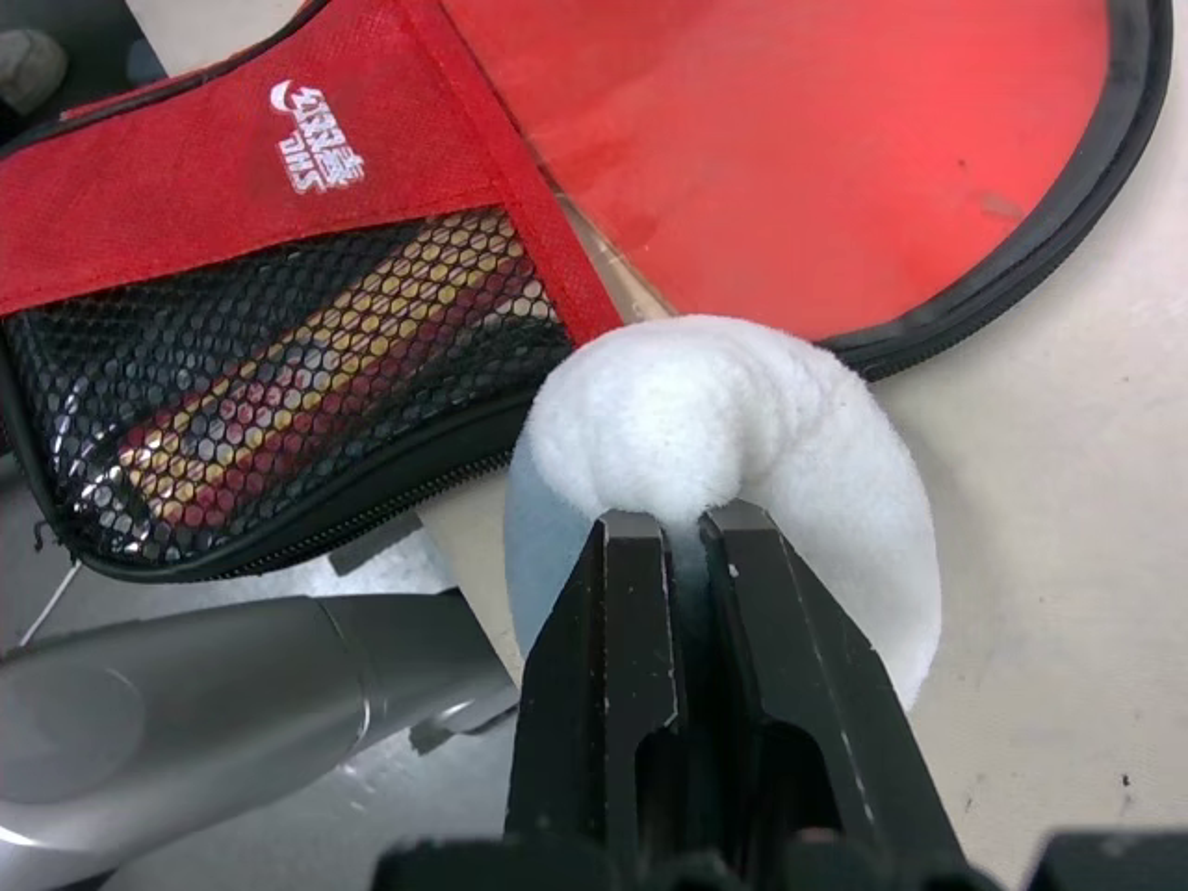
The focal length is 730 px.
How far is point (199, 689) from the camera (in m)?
0.340
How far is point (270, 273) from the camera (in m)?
0.176
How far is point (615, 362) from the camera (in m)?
0.105
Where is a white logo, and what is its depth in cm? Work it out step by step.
Position in the image: (320, 158)
Edges: (280, 146), (336, 126)
Apparent span = sqrt((336 - 280)^2 + (146 - 126)^2) = 59 px
Physical span ≈ 1.5 cm
Distance from the camera = focal length * physical span / apparent span = 730 * 1.5 / 59 = 18.6 cm
